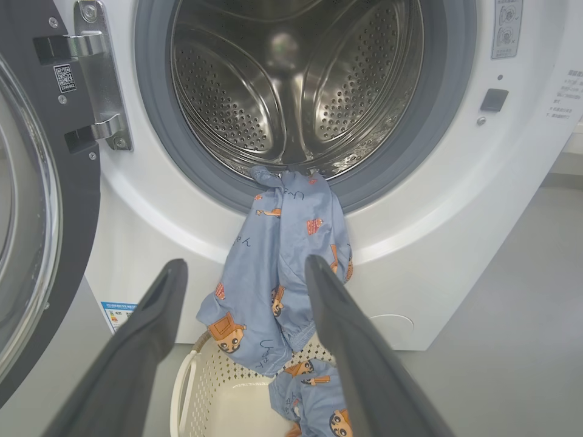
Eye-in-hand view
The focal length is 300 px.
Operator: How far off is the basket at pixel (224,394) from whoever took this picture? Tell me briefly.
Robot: It's roughly 46.6 cm from the lens.
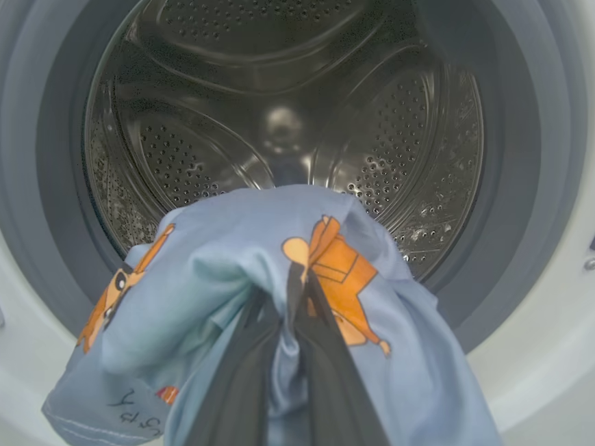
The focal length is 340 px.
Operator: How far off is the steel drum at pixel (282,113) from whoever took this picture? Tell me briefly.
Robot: It's roughly 48.2 cm from the lens.
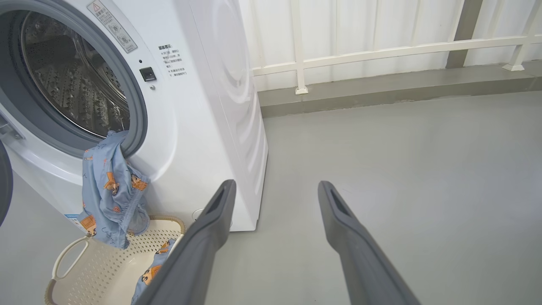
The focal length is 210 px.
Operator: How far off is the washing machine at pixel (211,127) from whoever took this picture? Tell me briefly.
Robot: It's roughly 38.3 cm from the lens.
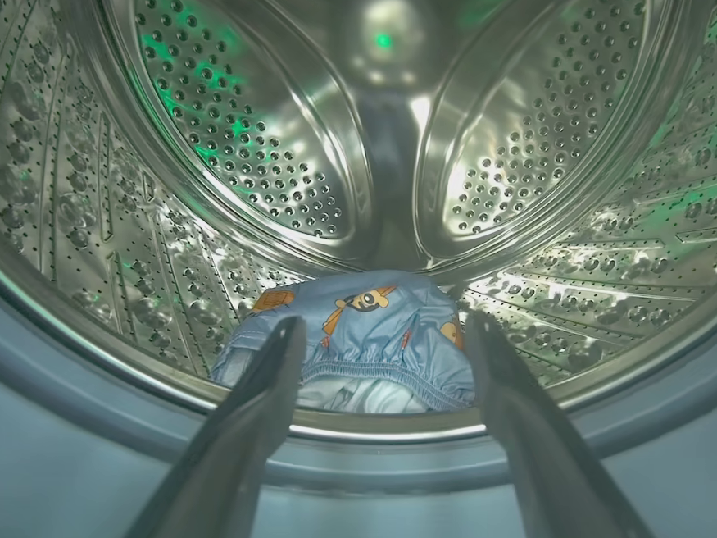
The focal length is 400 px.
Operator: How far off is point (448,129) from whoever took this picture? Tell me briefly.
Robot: It's roughly 34.8 cm from the lens.
